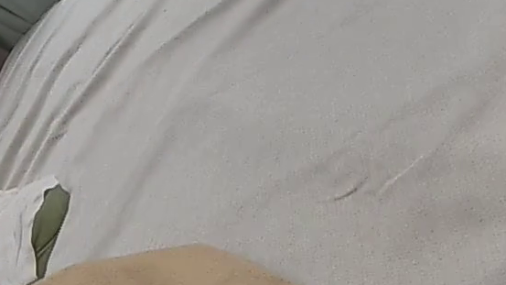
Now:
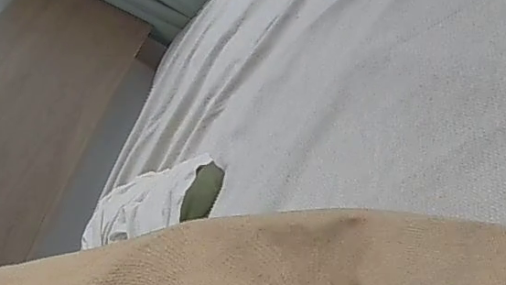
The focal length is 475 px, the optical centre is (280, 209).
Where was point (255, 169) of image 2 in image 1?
[97, 196]
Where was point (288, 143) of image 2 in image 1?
[126, 173]
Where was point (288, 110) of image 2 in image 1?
[125, 141]
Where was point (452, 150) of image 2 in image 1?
[251, 193]
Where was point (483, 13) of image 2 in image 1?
[282, 75]
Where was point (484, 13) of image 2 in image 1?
[283, 75]
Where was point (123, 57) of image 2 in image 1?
out of view
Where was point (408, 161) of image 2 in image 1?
[220, 199]
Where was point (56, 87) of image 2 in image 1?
out of view
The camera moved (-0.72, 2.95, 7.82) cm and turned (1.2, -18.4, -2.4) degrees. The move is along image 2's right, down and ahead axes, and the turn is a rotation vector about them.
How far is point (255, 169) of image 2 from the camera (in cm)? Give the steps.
In image 1: (97, 196)
Lens distortion: too large to triangulate
Depth ~ 46.6 cm
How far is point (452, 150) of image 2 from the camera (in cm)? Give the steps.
In image 1: (251, 193)
Lens distortion: too large to triangulate
Depth ~ 25.6 cm
